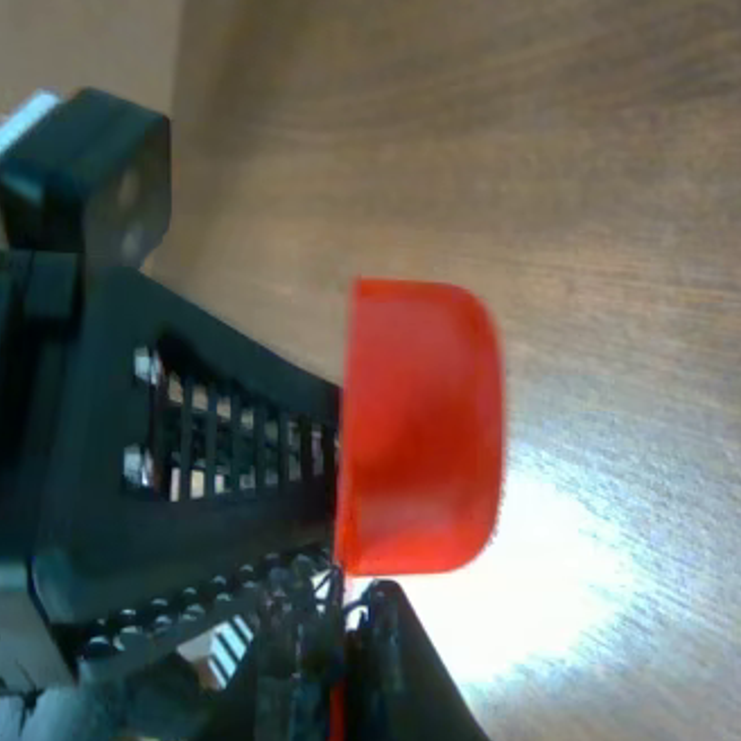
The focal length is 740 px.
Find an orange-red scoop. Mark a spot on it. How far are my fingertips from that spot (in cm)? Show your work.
Where the fingertips would meet: pixel (353, 615), depth ~ 9.5 cm
Orange-red scoop: pixel (419, 495), depth ~ 9.5 cm
Forward = object depth - fingertip depth = 9.5 - 9.5 = 0.0 cm
Right of the fingertips ~ 0.8 cm
Down from the fingertips ~ -1.6 cm
Straight-line distance = sqrt(forward**2 + right**2 + down**2) = sqrt(0.0**2 + 0.8**2 + (-1.6)**2) = 1.8 cm
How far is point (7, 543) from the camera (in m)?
0.110
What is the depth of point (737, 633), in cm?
22.1
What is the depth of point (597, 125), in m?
0.283
